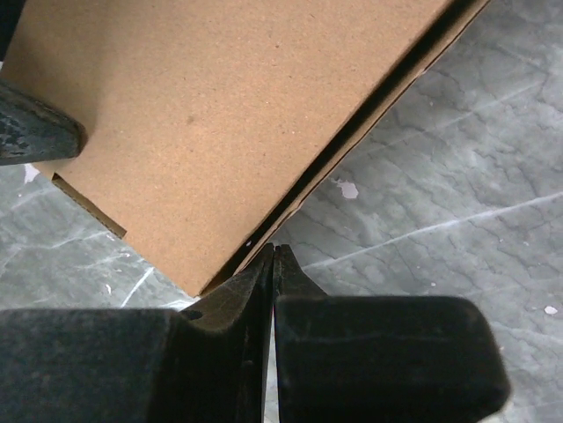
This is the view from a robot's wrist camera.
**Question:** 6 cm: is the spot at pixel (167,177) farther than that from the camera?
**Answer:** yes

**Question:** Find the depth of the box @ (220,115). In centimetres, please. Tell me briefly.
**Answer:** The box @ (220,115) lies at roughly 9.3 cm from the camera.

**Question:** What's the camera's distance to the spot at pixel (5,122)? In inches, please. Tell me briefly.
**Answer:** The spot at pixel (5,122) appears at a camera distance of 3.2 in.

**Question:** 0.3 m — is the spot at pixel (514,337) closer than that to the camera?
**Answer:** yes

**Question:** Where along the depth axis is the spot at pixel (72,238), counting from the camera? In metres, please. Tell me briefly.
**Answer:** From where the picture was taken, the spot at pixel (72,238) is about 0.184 m away.

